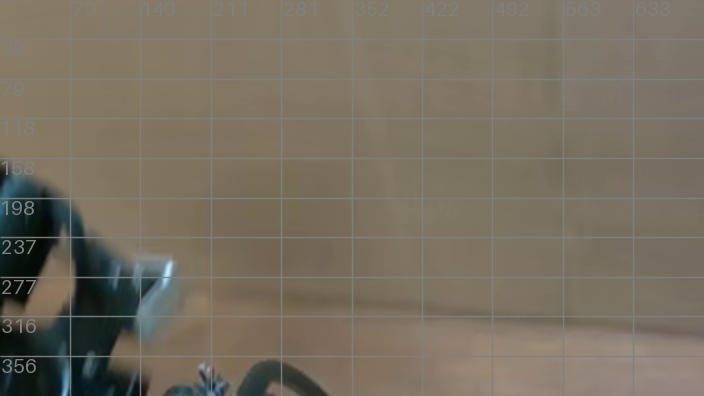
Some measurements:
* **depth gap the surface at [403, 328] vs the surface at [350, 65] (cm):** 18.1
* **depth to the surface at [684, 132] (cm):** 54.9
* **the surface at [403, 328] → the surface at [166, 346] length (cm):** 25.9
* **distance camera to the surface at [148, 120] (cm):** 68.3
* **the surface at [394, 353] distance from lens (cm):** 73.8
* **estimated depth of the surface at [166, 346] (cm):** 80.8
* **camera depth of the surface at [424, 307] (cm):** 76.5
